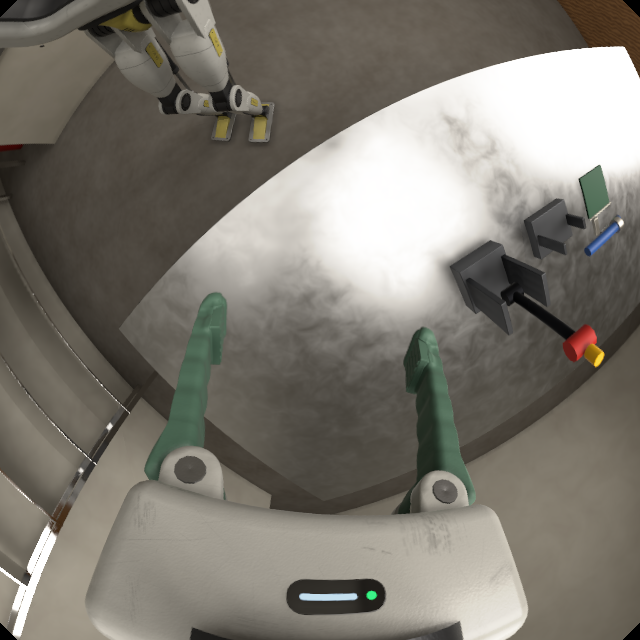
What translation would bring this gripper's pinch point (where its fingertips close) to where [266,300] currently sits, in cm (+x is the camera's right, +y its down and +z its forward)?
(-11.2, -4.8, 37.3)

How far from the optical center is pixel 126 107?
0.915 m

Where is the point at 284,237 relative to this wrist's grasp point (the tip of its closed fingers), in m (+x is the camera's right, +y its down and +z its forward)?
(-0.068, -0.166, 0.315)

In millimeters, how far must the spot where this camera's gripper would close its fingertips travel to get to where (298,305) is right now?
382

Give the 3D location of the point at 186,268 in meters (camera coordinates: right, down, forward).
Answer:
(-0.288, -0.111, 0.517)

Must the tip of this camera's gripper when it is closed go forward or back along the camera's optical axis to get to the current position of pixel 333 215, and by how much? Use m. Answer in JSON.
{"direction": "forward", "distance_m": 0.296}

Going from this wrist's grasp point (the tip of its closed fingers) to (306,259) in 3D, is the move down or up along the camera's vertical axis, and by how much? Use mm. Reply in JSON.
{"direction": "up", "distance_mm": 126}

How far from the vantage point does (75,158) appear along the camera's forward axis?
3.296 feet

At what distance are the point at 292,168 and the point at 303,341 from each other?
364 mm

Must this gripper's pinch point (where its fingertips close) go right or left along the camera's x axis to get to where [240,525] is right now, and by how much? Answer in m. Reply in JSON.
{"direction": "left", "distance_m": 0.016}

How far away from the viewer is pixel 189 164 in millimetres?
1128

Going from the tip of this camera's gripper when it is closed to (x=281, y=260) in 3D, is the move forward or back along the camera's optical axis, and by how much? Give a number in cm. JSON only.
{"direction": "forward", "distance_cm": 33.5}

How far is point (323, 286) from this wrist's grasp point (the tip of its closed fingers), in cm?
36.6

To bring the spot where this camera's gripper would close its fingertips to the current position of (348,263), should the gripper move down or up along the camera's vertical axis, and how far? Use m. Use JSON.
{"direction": "up", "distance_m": 0.118}

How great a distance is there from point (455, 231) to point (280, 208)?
0.355 m

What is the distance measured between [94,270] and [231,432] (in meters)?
1.610

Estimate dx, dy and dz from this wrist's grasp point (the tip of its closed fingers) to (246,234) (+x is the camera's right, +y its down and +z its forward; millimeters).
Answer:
(-144, -174, 311)

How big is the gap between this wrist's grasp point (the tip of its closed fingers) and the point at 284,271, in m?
0.367

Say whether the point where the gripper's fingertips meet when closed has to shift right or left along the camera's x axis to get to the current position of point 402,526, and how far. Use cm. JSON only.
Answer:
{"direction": "right", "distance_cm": 1.9}

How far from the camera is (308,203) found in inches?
18.22
